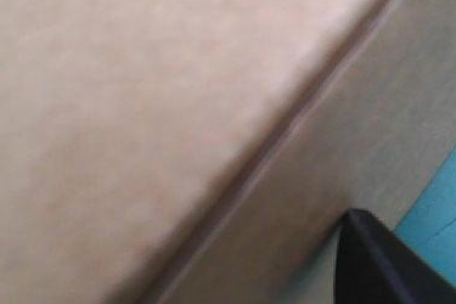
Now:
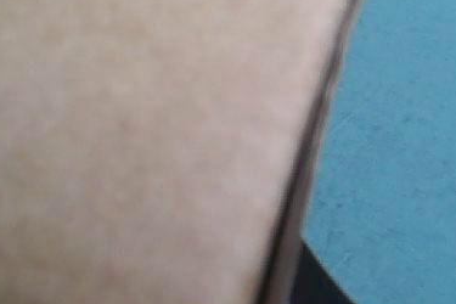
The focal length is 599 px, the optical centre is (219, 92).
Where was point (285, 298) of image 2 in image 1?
on the gripper
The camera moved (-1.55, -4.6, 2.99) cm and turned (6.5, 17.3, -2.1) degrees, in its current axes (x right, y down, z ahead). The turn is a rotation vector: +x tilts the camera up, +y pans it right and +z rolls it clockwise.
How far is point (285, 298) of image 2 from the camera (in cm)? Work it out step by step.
Match in image 1: it moves with the camera, so can't triangulate
Depth ≈ 8.6 cm
